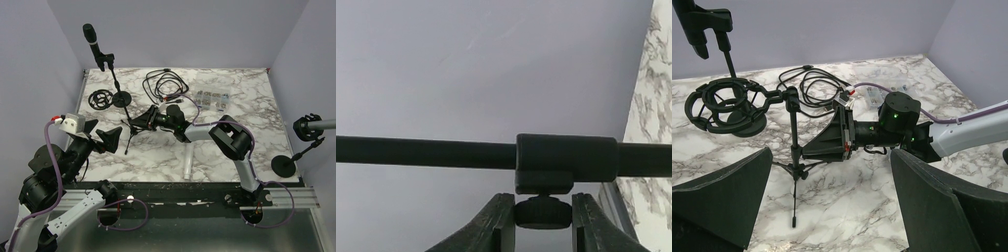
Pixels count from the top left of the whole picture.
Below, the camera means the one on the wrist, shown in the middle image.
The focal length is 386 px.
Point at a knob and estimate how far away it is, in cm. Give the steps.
Location: (543, 210)
Endpoints: (543, 195), (543, 229)
Span in the image = 229 - 195 = 34 px
Actual span ≈ 1.2 cm
Depth = focal length × actual span / span in the image = 386 × 1.2 / 34 = 13.6 cm
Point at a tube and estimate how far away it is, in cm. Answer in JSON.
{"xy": [392, 151], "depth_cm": 14.1}
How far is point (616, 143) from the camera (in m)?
0.148
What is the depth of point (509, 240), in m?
0.119
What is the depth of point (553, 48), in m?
0.504
